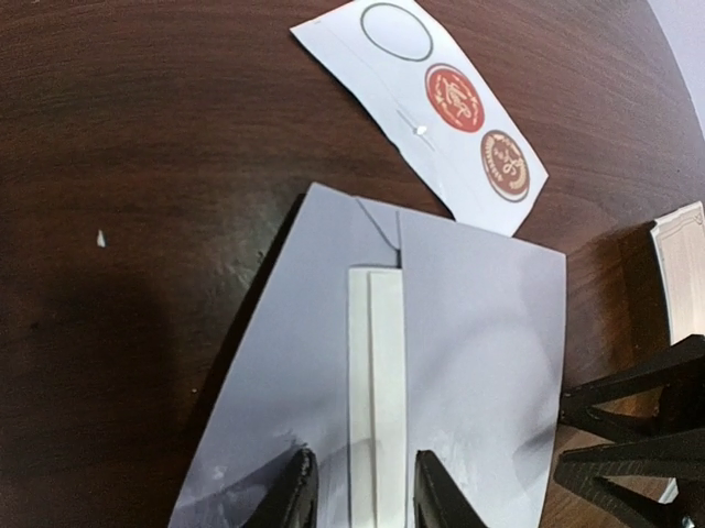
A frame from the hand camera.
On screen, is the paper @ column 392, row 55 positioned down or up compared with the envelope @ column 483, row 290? up
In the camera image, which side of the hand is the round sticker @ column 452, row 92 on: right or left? right
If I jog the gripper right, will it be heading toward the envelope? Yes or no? Yes.
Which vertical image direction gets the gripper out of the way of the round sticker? down
